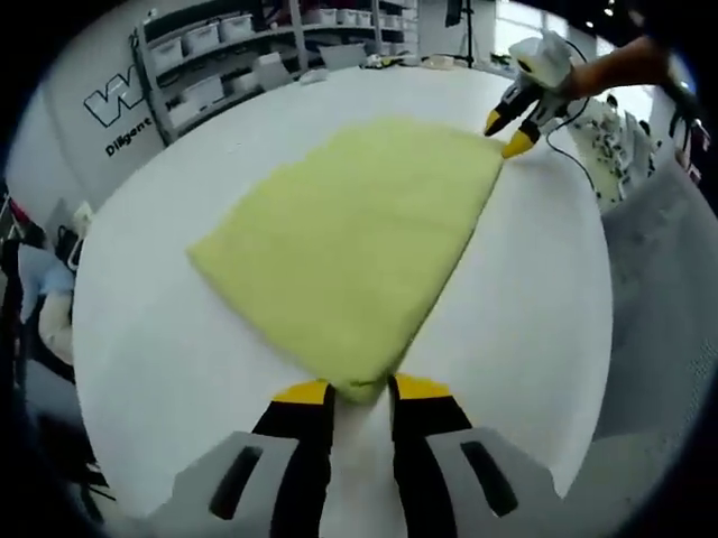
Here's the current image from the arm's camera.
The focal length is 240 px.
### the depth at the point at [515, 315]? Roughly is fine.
About 142 millimetres.

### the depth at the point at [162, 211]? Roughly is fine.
About 278 millimetres.

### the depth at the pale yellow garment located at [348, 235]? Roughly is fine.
About 193 millimetres.

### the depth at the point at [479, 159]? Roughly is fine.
About 264 millimetres.

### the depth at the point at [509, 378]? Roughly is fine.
About 118 millimetres.

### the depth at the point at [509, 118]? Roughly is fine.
About 249 millimetres.

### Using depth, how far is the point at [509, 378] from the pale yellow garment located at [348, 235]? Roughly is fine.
About 160 millimetres.

